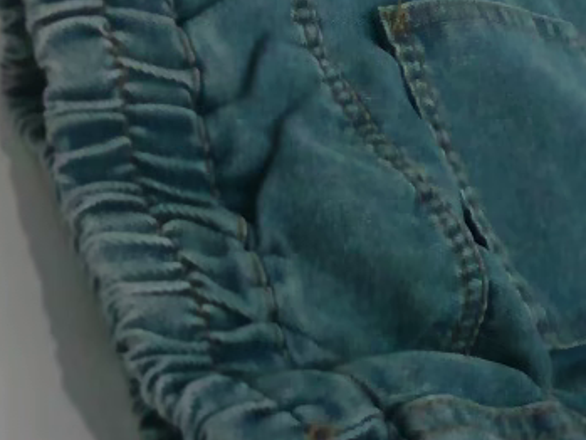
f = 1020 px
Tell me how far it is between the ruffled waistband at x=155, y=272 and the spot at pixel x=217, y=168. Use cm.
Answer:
around 3.4 cm
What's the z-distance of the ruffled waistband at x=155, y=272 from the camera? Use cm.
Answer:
around 23.0 cm
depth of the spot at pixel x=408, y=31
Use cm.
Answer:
around 32.4 cm
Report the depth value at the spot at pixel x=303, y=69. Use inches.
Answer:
around 11.3 in
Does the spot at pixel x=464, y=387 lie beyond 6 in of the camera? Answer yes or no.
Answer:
yes
